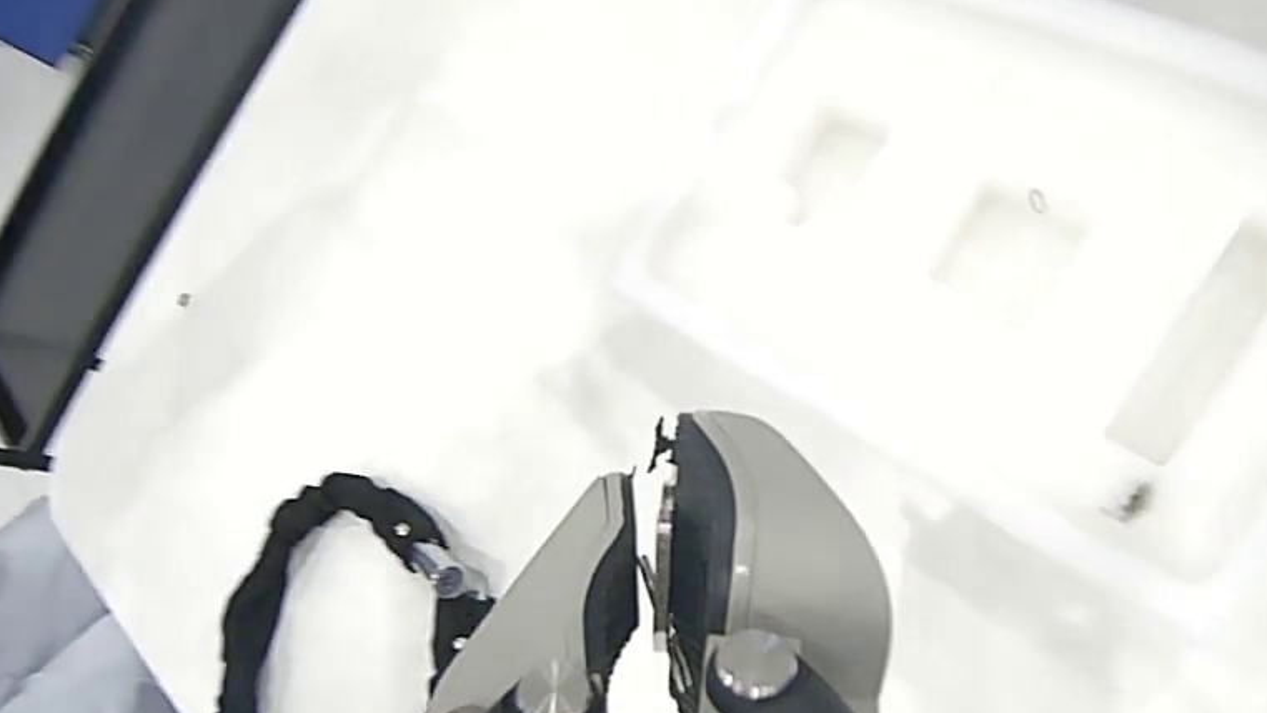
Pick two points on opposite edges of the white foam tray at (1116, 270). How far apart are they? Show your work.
Real span ≈ 20.6 cm
Edge pixels: (923, 472), (1179, 25)
Span in the image = sqrt((1179 - 923)^2 + (472 - 25)^2) = 515 px
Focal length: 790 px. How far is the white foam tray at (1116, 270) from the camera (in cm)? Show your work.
Depth = focal length * real span / span in the image = 790 * 20.6 / 515 = 31.6 cm
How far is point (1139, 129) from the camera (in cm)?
31.7
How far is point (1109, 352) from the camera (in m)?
0.313
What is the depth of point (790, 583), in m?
0.098
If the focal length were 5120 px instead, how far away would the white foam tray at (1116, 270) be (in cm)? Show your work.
Depth = focal length * real span / span in the image = 5120 * 20.6 / 515 = 204.8 cm
